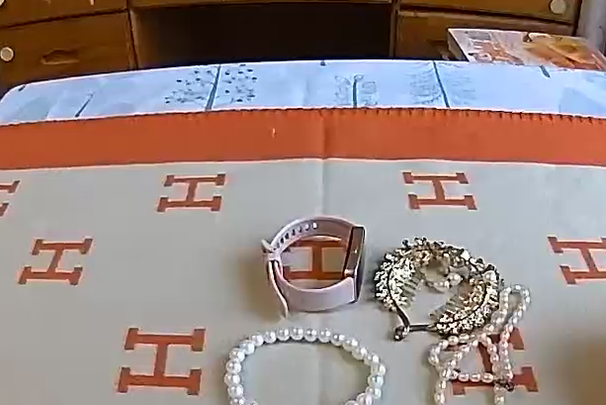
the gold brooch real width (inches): 2.9
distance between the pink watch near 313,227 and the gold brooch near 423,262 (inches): 2.8
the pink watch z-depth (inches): 14.8
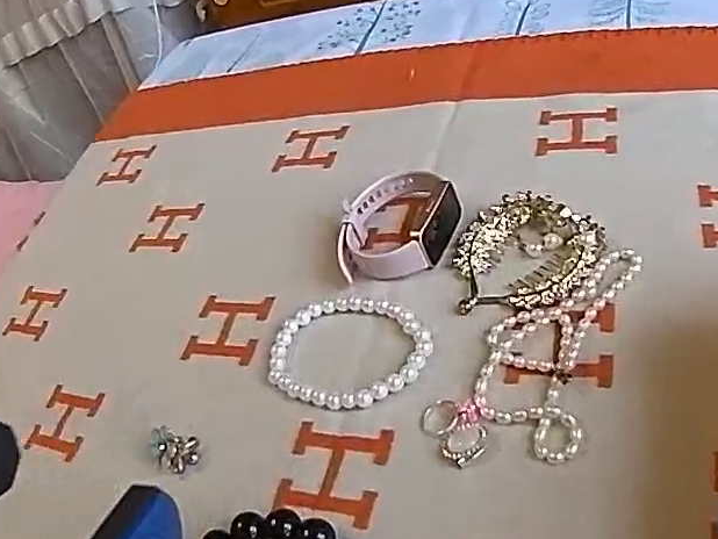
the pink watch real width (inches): 2.5
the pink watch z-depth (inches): 13.4
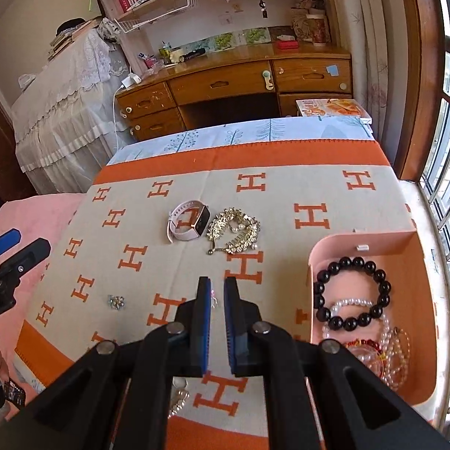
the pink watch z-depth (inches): 12.0
